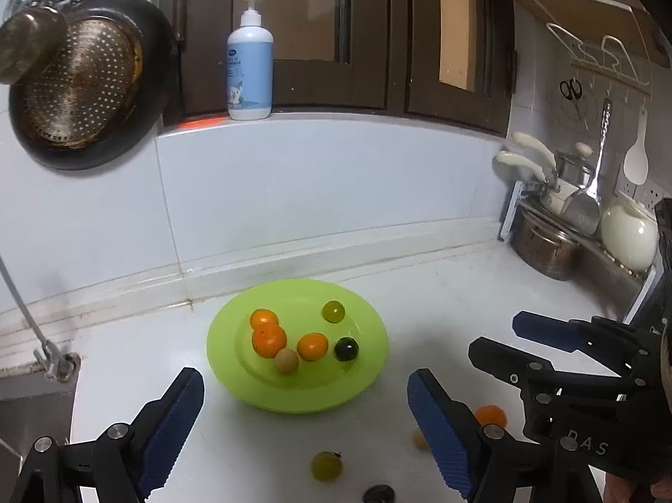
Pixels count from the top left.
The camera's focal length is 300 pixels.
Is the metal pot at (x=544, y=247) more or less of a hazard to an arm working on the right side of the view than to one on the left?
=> More.
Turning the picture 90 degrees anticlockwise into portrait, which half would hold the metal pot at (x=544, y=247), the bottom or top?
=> Top.
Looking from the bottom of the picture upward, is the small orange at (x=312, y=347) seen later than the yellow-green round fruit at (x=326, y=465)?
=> Yes.
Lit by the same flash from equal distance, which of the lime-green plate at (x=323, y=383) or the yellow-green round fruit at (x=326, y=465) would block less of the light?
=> The yellow-green round fruit.
